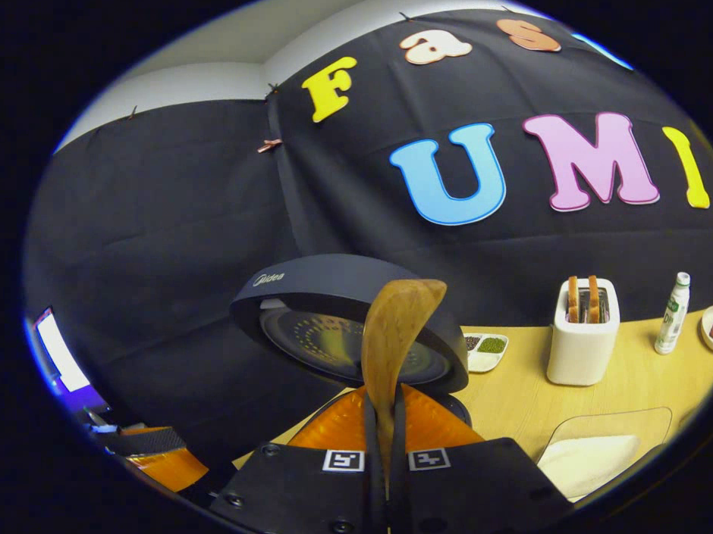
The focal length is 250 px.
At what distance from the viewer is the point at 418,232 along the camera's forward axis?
74.2 cm

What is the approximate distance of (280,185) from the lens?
1.008m

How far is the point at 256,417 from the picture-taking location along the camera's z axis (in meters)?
0.891

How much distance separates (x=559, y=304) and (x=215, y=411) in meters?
1.305

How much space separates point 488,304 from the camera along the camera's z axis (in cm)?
66.8

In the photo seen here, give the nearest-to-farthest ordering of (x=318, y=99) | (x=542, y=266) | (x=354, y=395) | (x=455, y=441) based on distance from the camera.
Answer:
(x=455, y=441)
(x=354, y=395)
(x=542, y=266)
(x=318, y=99)

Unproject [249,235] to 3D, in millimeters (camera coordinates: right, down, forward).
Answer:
(-421, -139, 892)

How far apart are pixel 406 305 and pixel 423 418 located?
6.0 centimetres

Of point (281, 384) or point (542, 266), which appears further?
point (281, 384)

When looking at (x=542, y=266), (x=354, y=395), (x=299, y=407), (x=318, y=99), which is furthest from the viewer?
(x=299, y=407)

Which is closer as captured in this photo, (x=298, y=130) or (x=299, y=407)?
(x=298, y=130)

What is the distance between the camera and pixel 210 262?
841 mm

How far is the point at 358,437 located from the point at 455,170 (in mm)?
711

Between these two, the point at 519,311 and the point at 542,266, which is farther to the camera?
the point at 519,311

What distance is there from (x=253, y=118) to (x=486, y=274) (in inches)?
49.44

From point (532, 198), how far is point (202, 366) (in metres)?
1.365

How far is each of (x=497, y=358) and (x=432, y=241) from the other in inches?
17.04

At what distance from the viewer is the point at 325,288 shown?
0.134m

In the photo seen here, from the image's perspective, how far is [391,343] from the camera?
0.102 metres

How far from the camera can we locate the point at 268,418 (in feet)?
3.059

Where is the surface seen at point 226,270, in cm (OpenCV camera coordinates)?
(-51.7, 1.0, 87.2)

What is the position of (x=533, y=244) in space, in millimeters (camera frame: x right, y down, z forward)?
(474, -75, 533)

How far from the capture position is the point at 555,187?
0.443 meters
